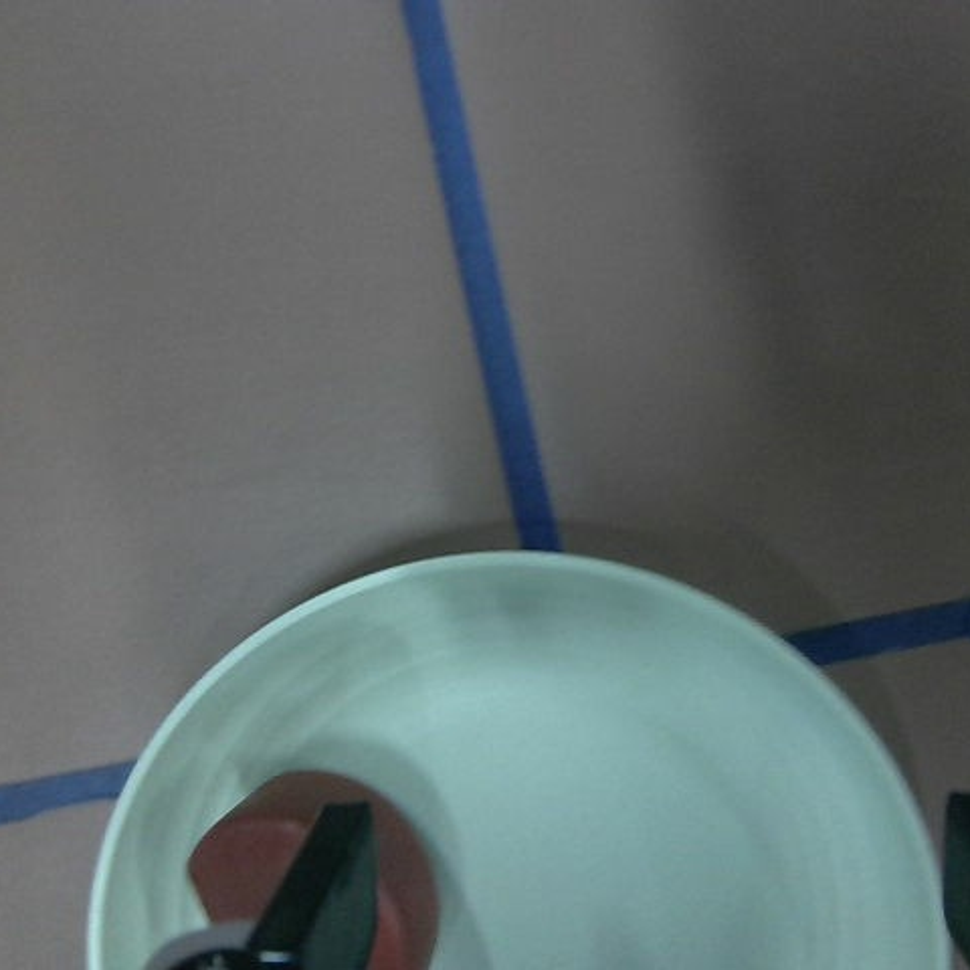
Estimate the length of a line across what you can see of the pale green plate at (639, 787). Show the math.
Physical size ≈ 17.0 cm
Opposite edges: (140, 761), (890, 761)
Apparent size = 890 − 140 = 750 px
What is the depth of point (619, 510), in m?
0.239
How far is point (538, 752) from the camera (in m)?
0.236
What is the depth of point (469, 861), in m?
0.238
